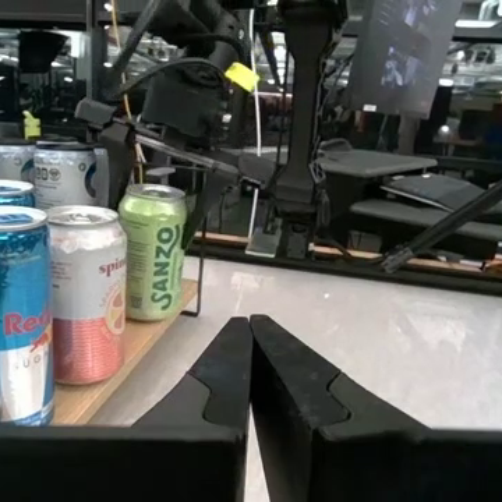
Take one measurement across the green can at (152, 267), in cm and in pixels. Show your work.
True span ≈ 12.5 cm
Edges: (152, 184), (152, 320)
Span in pixels = 320 - 184 = 136 px
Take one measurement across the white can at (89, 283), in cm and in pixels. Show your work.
True span ≈ 12.3 cm
Edges: (86, 207), (93, 381)
Span in pixels = √((93 - 86)² + (381 - 207)²) = 174 px
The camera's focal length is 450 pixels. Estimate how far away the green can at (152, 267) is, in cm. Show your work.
Depth = focal length · true span / span in pixels = 450 · 12.5 / 136 = 41.4 cm
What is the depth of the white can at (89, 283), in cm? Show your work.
Depth = focal length · true span / span in pixels = 450 · 12.3 / 174 = 31.8 cm
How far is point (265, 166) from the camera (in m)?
0.400
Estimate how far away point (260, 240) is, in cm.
82.4
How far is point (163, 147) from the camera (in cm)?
41.3
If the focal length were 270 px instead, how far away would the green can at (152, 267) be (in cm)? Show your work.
Depth = focal length · true span / span in pixels = 270 · 12.5 / 136 = 24.8 cm
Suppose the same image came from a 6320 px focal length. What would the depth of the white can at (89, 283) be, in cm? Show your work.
Depth = focal length · true span / span in pixels = 6320 · 12.3 / 174 = 446.8 cm
